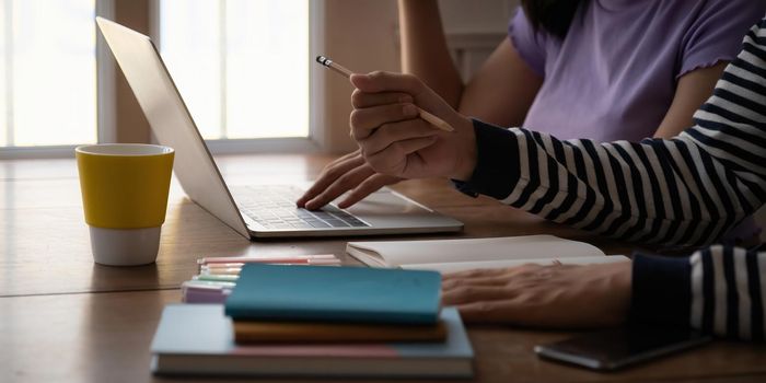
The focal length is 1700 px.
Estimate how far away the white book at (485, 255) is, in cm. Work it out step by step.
Edge pixels: (354, 258), (601, 249)
True size across the view ≈ 23.7 cm
Apparent size = √((601 − 354)² + (258 − 249)²) = 247 px
Depth = focal length × true size / apparent size = 1700 × 23.7 / 247 = 163.1 cm
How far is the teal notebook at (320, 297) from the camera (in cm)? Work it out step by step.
Edge pixels: (231, 291), (440, 297)
True size across the view ≈ 16.4 cm
Apparent size = √((440 − 231)² + (297 − 291)²) = 209 px
Depth = focal length × true size / apparent size = 1700 × 16.4 / 209 = 133.4 cm
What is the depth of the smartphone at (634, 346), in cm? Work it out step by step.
Edge pixels: (543, 358), (711, 337)
True size across the view ≈ 13.4 cm
Apparent size = √((711 − 543)² + (358 − 337)²) = 169 px
Depth = focal length × true size / apparent size = 1700 × 13.4 / 169 = 134.8 cm
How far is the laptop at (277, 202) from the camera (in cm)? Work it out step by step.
Edge pixels: (95, 18), (455, 233)
True size across the view ≈ 45.4 cm
Apparent size = √((455 − 95)² + (233 − 18)²) = 419 px
Depth = focal length × true size / apparent size = 1700 × 45.4 / 419 = 184.2 cm
